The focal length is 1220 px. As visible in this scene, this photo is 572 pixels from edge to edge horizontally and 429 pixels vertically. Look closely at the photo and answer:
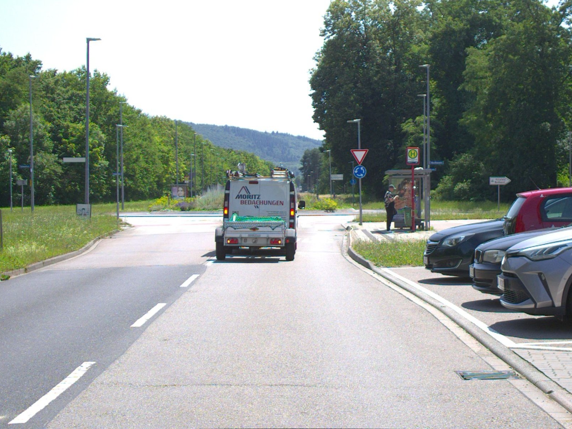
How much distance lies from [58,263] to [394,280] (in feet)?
31.7

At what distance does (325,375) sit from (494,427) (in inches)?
101

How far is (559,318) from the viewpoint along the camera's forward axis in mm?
12418

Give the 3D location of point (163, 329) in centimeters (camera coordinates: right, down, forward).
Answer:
(-139, 131, 1400)

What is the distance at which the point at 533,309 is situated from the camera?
12649 mm

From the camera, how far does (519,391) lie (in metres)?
9.75

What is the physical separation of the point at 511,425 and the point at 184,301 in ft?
32.5

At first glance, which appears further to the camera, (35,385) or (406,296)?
(406,296)

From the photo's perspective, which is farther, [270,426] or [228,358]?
[228,358]

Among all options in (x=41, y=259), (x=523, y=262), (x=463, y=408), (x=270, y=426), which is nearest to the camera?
(x=270, y=426)

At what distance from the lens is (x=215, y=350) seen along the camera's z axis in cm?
1213

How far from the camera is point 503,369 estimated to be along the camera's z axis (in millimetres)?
10848

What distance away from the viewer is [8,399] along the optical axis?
9213 millimetres

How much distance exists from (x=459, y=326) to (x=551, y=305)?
2.01m

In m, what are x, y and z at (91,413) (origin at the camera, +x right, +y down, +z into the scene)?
(-1.37, 1.39, 8.66)

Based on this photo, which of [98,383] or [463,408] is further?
[98,383]

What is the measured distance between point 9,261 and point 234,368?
14587 millimetres

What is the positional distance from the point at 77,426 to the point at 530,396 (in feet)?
11.5

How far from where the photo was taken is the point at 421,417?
335 inches

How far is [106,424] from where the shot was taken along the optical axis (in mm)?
8235

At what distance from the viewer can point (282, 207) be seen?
30.4 m

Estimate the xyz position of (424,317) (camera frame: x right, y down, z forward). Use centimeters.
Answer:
(171, 127, 1519)

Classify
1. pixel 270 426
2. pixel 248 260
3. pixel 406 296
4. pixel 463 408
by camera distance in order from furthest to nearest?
pixel 248 260, pixel 406 296, pixel 463 408, pixel 270 426
